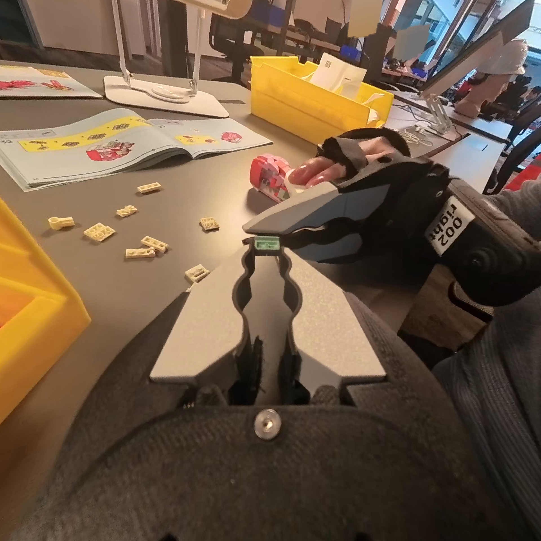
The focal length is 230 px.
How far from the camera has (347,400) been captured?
6.2 cm

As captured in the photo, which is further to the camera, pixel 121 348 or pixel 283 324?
pixel 283 324

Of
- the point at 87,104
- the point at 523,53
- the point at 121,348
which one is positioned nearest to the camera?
the point at 121,348

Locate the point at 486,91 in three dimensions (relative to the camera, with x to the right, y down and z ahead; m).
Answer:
(1.433, -1.189, 1.508)

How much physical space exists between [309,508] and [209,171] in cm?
35.2

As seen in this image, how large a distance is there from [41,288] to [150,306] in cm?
6.9

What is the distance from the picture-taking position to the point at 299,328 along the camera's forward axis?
0.259 feet

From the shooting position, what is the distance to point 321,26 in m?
3.63

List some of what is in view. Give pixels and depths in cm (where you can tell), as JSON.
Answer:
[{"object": "open instruction booklet", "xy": [117, 146], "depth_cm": 29.1}, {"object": "dark table", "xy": [175, 292]}, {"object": "yellow bin", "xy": [307, 93], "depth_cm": 45.6}]

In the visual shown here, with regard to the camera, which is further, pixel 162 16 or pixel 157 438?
pixel 162 16

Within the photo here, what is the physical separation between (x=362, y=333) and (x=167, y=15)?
3248 millimetres

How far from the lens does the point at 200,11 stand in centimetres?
42.2

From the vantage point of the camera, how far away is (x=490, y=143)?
112.0cm

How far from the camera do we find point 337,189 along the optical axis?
14.3cm

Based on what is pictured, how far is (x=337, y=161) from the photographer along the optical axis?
169 mm

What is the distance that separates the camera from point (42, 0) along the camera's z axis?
2.39 metres

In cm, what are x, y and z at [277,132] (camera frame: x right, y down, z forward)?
(1.5, -31.1, 51.1)

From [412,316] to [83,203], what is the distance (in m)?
1.36
